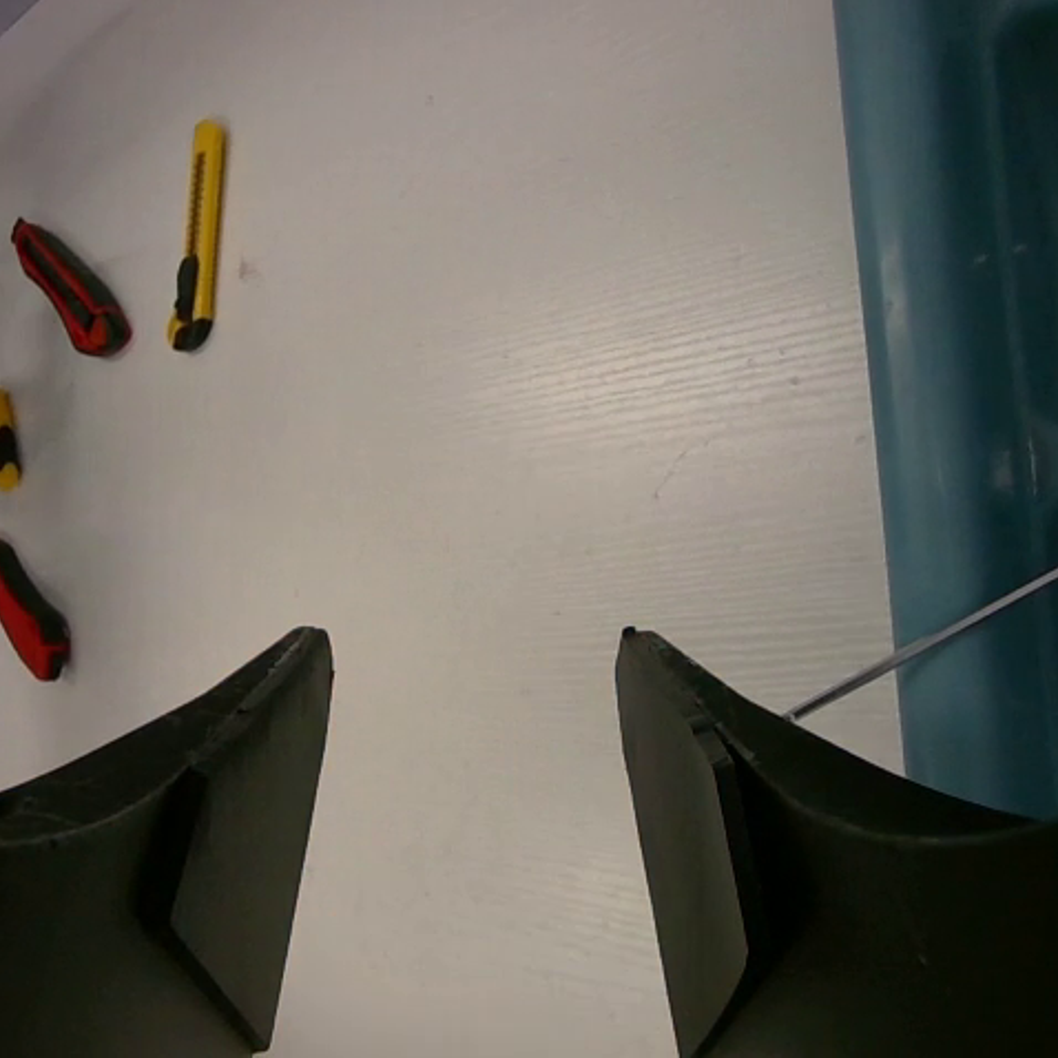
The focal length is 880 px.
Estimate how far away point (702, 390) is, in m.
0.313
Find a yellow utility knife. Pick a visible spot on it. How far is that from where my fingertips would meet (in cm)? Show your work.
Where the fingertips would meet: pixel (470, 645), depth ≈ 14.9 cm
Yellow utility knife: pixel (195, 304), depth ≈ 48.4 cm
Ahead = object depth − fingertip depth = 48.4 − 14.9 = 33.5 cm
Right of the fingertips ≈ -15.3 cm
Down from the fingertips ≈ -14.3 cm
Distance = √(ahead² + right² + down²) = √(33.5² + (-15.3)² + (-14.3)²) = 39.5 cm
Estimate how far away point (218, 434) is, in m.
0.485
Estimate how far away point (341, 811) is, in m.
0.424
